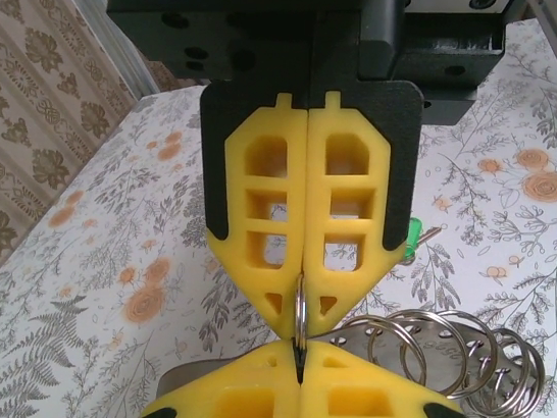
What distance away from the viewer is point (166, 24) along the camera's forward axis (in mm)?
101

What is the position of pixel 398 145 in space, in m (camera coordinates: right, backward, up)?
(0.028, -0.094, 0.015)

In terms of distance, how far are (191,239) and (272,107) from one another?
37.7 cm

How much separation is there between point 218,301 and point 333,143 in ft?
1.01

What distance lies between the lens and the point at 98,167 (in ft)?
2.17

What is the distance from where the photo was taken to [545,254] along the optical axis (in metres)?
0.30

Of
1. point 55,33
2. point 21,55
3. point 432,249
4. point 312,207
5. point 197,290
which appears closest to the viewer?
point 312,207

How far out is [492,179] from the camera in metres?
0.37

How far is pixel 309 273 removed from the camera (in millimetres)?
100

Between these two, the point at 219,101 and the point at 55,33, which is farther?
the point at 55,33

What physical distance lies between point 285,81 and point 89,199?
573mm

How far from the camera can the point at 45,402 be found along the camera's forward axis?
360 millimetres

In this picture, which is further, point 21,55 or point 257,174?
point 21,55

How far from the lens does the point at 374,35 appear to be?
91 mm

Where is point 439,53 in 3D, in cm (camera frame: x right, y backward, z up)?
(4.5, -10.9, 4.3)

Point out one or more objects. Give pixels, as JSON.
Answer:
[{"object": "green-headed key", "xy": [411, 240]}]

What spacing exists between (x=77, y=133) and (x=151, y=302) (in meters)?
0.46

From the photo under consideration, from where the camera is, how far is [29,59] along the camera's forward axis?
0.65 metres
